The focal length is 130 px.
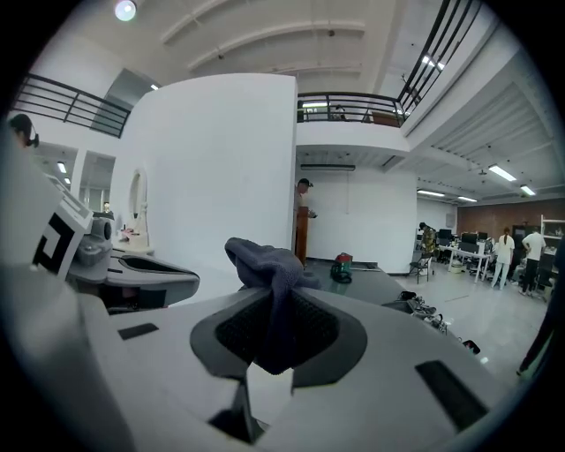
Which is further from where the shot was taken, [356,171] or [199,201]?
[356,171]

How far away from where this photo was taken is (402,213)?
2662 millimetres

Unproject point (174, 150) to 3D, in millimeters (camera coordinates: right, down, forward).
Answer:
(-900, -595, 832)

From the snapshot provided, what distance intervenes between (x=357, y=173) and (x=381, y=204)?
96.6 centimetres

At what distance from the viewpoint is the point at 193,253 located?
0.80 meters

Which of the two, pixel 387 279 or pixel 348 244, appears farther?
pixel 348 244

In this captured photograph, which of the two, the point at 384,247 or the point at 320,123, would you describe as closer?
the point at 320,123

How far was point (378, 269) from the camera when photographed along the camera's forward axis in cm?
265.1

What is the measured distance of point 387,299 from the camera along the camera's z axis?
1.49 metres

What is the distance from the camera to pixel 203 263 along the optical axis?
779 mm

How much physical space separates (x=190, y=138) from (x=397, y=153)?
9.550ft

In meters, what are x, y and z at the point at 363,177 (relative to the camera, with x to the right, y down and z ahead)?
(1.939, -1.099, 2.890)

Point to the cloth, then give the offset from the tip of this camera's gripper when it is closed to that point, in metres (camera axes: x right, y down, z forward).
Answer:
[281,268], offset (0.005, -0.016, -0.003)

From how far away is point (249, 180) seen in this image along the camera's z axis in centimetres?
68.4

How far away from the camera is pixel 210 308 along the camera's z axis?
6.4 centimetres

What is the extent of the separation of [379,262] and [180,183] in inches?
155.42

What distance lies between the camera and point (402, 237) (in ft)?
8.77

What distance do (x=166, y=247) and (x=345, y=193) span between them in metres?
3.38
